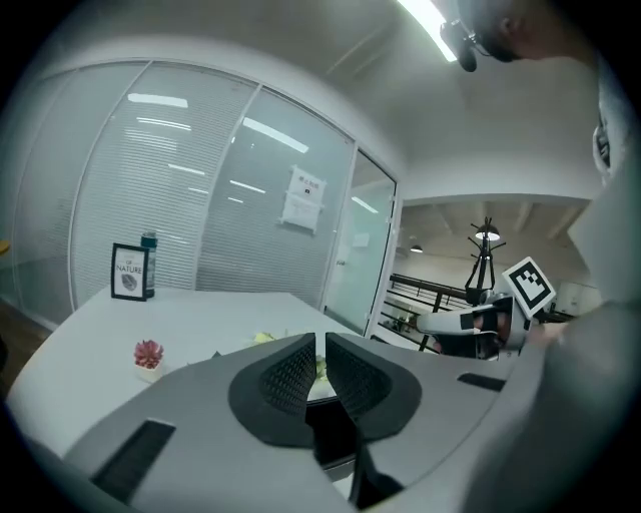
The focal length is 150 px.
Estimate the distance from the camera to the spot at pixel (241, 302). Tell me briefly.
Roughly 678mm.
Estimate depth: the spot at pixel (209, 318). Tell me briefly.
458mm or so.
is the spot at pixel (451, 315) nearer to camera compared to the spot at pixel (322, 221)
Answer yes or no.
Yes.
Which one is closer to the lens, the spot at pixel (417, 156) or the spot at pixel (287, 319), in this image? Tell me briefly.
Pretty sure it's the spot at pixel (287, 319).
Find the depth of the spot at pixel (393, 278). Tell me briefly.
2084mm.
